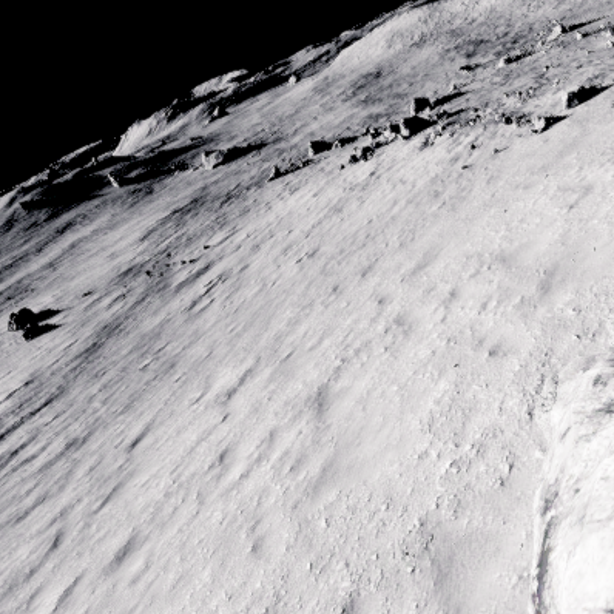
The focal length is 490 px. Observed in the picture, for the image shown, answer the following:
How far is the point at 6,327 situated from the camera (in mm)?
38545

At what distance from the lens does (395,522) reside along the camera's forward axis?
5457mm

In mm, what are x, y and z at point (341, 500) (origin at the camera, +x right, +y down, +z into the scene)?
(457, 2503, 6278)

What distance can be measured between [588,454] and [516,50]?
2294 inches

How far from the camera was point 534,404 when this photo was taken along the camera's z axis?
5.45 meters

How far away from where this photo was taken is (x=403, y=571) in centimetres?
485

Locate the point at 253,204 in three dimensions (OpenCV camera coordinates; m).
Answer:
(-3.99, -7.80, 38.20)

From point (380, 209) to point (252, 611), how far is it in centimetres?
1429

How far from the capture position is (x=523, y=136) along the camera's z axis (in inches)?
601

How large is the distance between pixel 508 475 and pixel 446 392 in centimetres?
192

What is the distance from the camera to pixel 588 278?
669 cm

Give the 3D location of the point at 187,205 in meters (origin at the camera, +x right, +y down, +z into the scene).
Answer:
(-12.87, -10.91, 54.56)

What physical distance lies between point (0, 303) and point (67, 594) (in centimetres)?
4907

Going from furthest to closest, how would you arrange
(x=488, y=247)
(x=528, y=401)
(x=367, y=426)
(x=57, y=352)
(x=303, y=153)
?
(x=303, y=153) → (x=57, y=352) → (x=488, y=247) → (x=367, y=426) → (x=528, y=401)

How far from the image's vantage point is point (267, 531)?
666cm

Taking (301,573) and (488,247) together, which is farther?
(488,247)

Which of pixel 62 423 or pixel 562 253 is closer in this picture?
pixel 562 253

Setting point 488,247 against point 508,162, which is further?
point 508,162

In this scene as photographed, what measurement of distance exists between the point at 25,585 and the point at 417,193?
1457 centimetres

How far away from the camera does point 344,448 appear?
7.15 meters

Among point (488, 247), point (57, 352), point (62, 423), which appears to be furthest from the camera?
point (57, 352)

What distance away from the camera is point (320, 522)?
6194mm

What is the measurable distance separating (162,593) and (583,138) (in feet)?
41.5
